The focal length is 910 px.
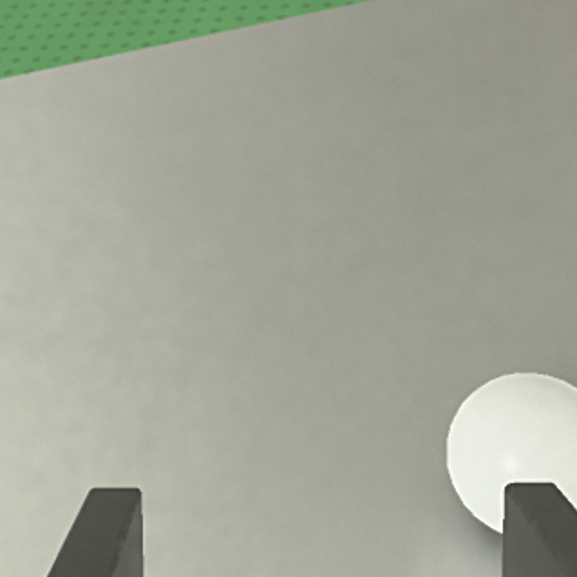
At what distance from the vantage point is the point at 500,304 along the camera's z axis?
0.308 m

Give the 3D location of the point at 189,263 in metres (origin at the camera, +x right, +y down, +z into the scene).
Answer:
(-0.037, -0.010, 0.341)

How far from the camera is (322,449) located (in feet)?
0.909

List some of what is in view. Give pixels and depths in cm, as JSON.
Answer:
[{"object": "ball", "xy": [529, 445], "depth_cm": 22.3}]

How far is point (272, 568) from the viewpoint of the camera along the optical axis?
25.2cm

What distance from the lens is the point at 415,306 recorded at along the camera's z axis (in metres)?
0.312

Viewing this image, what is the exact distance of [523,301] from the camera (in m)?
0.308

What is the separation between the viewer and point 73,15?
48.9cm

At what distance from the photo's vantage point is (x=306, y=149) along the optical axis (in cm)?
38.1

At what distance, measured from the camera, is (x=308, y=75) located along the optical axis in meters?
0.420
